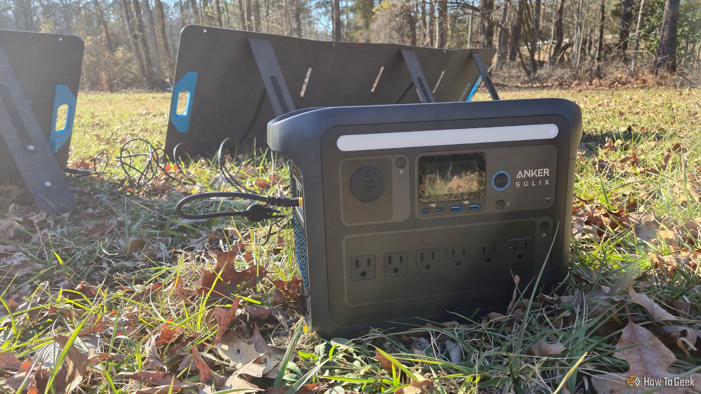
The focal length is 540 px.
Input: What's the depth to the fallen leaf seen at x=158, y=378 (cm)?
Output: The camera is 63.0cm from the fallen leaf seen at x=158, y=378.
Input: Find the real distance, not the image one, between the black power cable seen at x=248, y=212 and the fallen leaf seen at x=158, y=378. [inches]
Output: Straight line: 8.9in.
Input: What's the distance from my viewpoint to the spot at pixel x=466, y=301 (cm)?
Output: It's about 69.8cm away.
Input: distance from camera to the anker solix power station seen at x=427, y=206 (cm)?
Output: The depth is 65.2cm.
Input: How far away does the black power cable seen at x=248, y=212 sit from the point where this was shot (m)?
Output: Depth: 0.705m.
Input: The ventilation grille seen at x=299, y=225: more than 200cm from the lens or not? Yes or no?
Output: no
